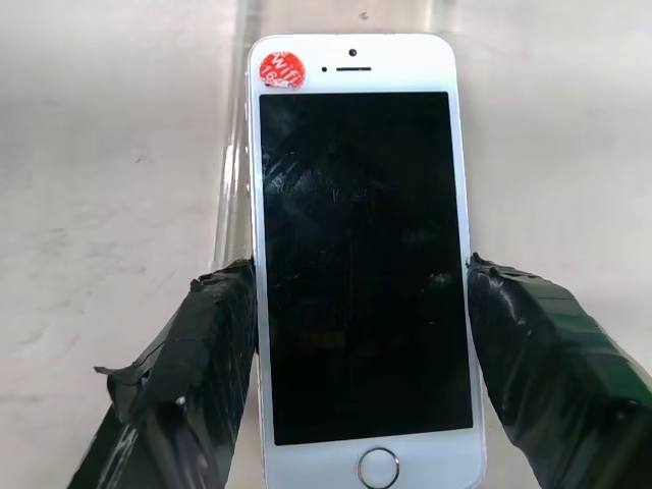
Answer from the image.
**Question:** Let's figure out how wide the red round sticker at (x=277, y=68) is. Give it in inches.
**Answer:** Roughly 0.4 in.

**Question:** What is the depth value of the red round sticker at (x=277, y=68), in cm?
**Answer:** Roughly 10.1 cm.

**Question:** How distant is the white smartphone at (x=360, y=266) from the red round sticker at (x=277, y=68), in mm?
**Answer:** Roughly 54 mm.

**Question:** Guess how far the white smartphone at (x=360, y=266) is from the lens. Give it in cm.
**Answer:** Roughly 9.8 cm.

